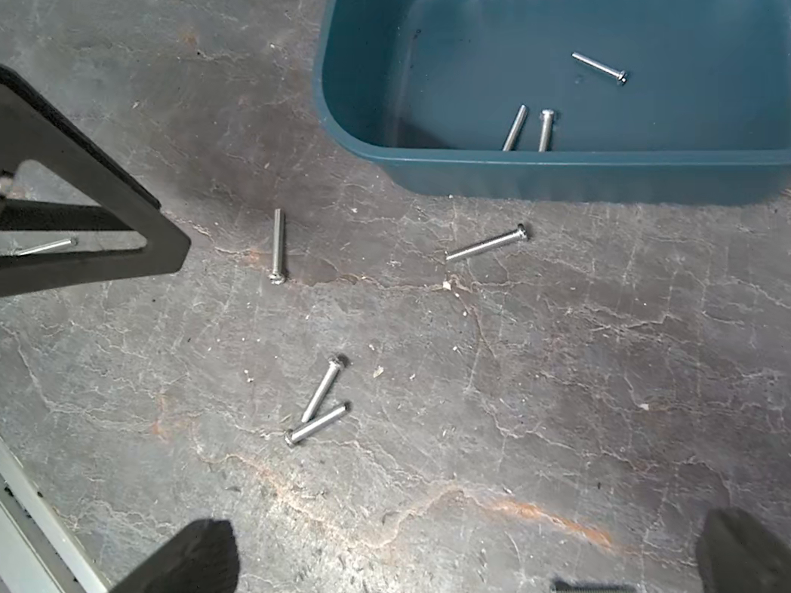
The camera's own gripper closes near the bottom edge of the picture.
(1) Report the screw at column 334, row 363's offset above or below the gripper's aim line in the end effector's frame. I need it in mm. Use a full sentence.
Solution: The TCP, moving up or down in the gripper's frame to center on the screw at column 334, row 363, needs to go 71mm down.
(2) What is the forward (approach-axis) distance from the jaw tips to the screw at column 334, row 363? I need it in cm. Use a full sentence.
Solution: Only counting the approach direction, the screw at column 334, row 363 is forward of the fingertip plane by 15.3cm.
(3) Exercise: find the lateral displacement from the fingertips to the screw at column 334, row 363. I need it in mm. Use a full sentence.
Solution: The sideways correction needed to align the end effector with the screw at column 334, row 363 is 71mm left.
